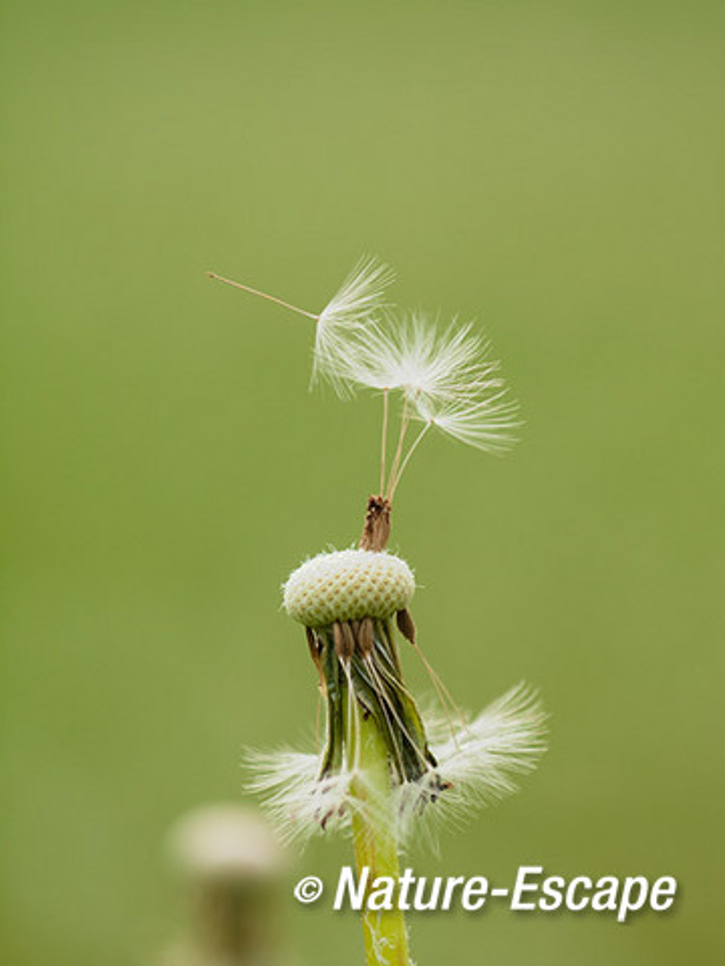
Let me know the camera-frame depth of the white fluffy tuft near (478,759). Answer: 12.4 cm
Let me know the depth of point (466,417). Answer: 13.7 cm
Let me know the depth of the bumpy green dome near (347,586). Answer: 11.4 cm
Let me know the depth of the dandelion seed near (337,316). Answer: 13.2 cm
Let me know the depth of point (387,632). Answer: 11.9 cm
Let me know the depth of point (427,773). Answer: 11.7 cm
